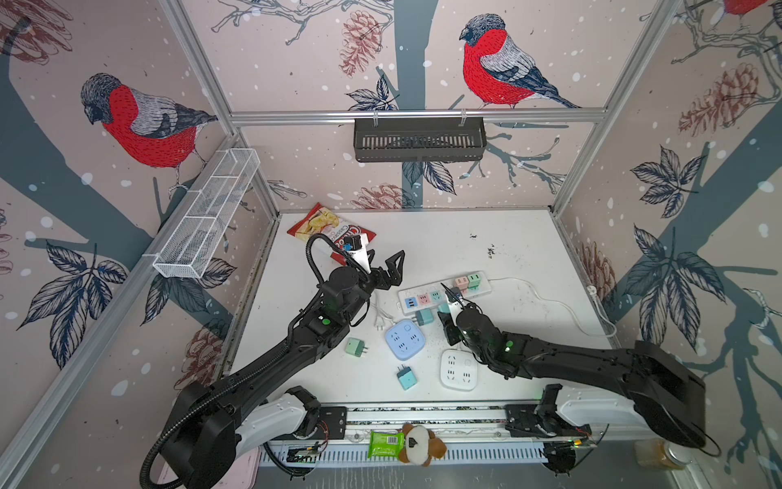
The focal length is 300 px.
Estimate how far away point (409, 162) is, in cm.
111.7
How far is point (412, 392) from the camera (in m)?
0.801
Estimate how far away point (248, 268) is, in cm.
111.8
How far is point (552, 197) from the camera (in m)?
1.233
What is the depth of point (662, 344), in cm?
76.7
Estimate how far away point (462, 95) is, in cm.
93.2
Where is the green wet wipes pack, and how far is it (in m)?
(383, 445), 0.705 m
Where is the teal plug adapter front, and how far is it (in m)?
(407, 379), 0.798 m
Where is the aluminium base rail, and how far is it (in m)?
(472, 434), 0.736 m
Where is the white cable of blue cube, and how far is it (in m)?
(377, 309), 0.948 m
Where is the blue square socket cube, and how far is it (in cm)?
(405, 339), 86.3 cm
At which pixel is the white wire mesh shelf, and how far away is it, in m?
(187, 254), 0.706 m
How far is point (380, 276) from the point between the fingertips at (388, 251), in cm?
10.9
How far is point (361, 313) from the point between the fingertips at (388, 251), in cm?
17.7
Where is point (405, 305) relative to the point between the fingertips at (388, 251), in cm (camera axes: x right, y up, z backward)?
4.7, -17.9, -16.6
